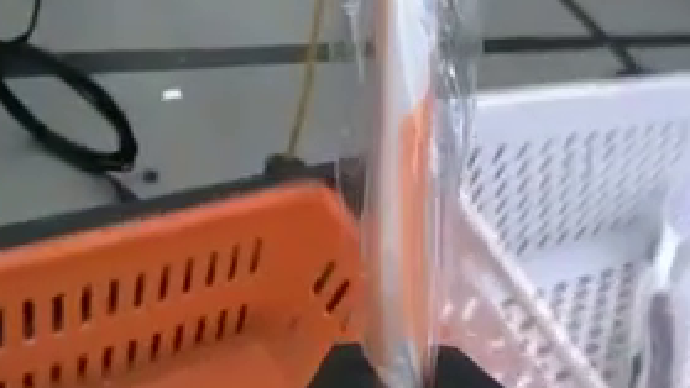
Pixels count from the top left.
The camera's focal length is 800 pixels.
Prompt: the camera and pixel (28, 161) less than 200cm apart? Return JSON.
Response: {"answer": true}

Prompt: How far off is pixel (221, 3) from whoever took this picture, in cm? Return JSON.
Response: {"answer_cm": 192}

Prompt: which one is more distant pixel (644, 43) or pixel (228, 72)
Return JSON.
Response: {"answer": "pixel (644, 43)"}

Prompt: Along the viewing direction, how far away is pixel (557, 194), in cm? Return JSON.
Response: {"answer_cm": 28}

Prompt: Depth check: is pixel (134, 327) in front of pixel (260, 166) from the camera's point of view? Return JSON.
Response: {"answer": true}

